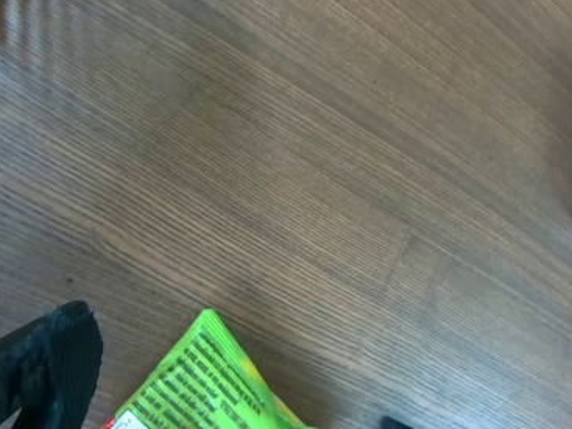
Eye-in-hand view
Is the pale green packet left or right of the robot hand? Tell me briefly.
Left, as far as I can tell.
